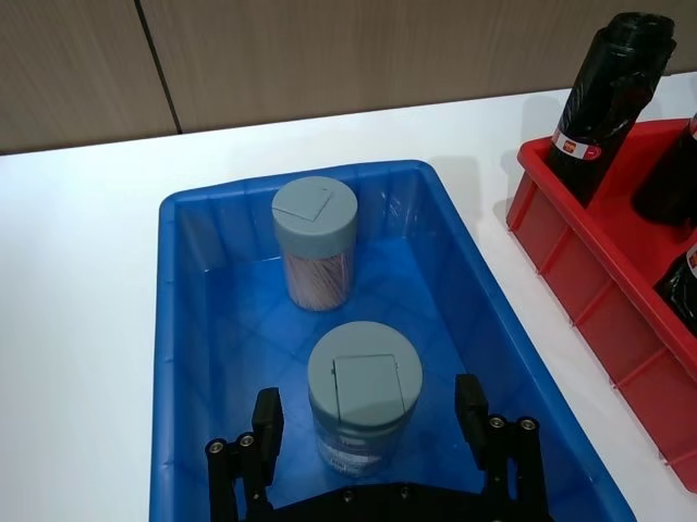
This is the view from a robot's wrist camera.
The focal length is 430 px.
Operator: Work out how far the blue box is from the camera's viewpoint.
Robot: 274 mm
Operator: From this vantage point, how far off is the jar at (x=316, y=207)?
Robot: 238 mm
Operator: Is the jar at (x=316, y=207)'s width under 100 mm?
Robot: yes
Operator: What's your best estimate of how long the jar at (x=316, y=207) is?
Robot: 87 mm
